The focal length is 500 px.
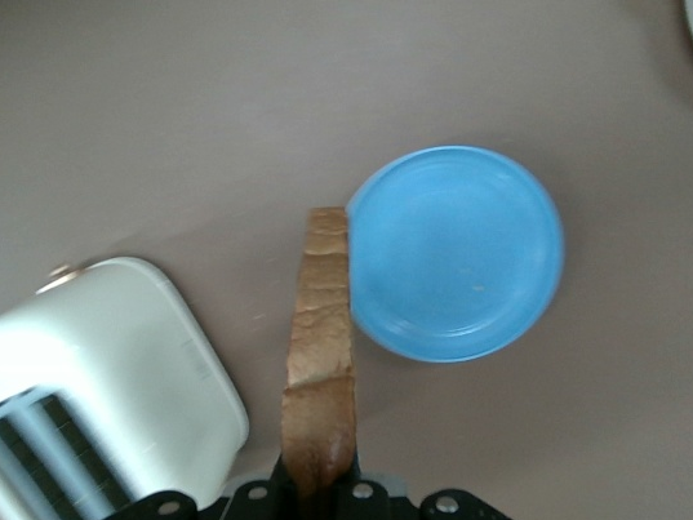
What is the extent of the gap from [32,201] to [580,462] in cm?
60.4

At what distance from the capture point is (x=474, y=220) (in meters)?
0.452

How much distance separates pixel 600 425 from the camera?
1.660 feet

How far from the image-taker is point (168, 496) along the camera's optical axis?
11.2cm

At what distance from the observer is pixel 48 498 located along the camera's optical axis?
351mm

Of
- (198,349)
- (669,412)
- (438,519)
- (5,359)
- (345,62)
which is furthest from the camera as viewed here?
(669,412)

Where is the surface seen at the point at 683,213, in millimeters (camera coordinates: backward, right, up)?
(-450, 308, 43)

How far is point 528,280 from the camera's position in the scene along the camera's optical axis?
45.9 centimetres

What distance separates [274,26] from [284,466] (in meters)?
0.390

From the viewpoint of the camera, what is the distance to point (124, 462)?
34.7 centimetres

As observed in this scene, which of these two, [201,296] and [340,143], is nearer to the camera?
[340,143]

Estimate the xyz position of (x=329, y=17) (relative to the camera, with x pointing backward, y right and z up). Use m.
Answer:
(-0.421, -0.014, 0.205)

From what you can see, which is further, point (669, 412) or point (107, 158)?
point (669, 412)

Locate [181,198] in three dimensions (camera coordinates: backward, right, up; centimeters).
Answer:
(-46.4, -15.3, 5.7)

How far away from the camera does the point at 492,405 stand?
505mm

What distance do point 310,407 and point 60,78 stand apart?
1.451ft

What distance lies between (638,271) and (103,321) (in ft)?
1.528

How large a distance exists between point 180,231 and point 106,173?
8.4cm

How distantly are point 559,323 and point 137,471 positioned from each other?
0.387m

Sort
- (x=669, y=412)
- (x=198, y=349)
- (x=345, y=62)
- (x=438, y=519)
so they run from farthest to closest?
(x=669, y=412), (x=198, y=349), (x=345, y=62), (x=438, y=519)

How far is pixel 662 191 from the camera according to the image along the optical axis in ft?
1.464

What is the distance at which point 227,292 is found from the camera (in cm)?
48.5

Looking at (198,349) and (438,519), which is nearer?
(438,519)
